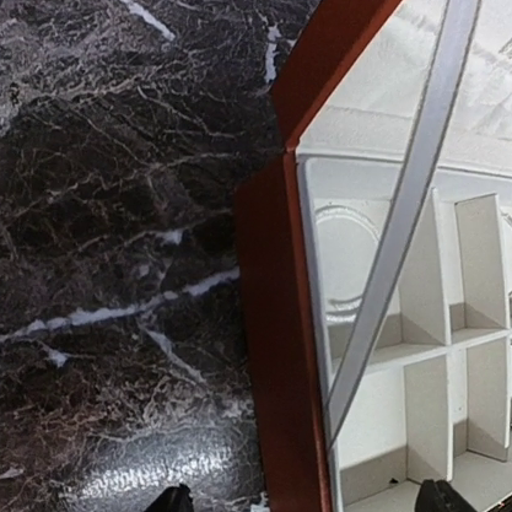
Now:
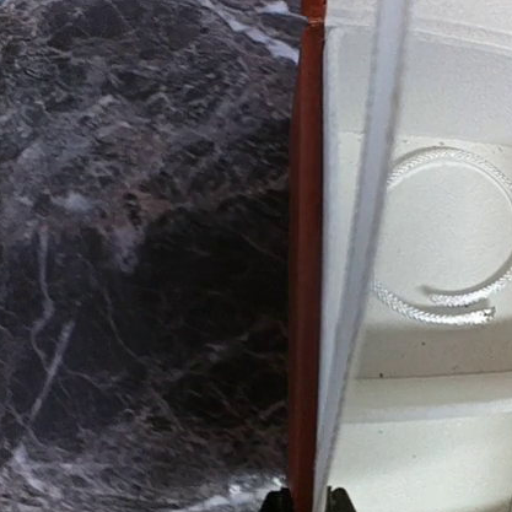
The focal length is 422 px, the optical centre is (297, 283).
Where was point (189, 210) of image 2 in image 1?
[53, 98]
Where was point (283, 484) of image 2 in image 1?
[90, 311]
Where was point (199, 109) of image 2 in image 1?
[73, 37]
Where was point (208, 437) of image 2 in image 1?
[36, 264]
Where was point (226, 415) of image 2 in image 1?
[53, 246]
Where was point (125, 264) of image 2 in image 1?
[0, 129]
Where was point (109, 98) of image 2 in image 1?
[14, 20]
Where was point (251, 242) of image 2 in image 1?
[90, 123]
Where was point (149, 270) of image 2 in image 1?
[16, 135]
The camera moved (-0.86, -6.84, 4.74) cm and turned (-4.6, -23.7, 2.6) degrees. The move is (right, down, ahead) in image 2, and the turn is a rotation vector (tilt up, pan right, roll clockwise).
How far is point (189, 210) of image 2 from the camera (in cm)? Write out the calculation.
Match in image 1: (53, 98)
Lens distortion: too large to triangulate
Depth by eye ≈ 13.0 cm
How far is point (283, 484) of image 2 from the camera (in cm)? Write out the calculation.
Match in image 1: (90, 311)
Lens distortion: too large to triangulate
Depth by eye ≈ 13.3 cm
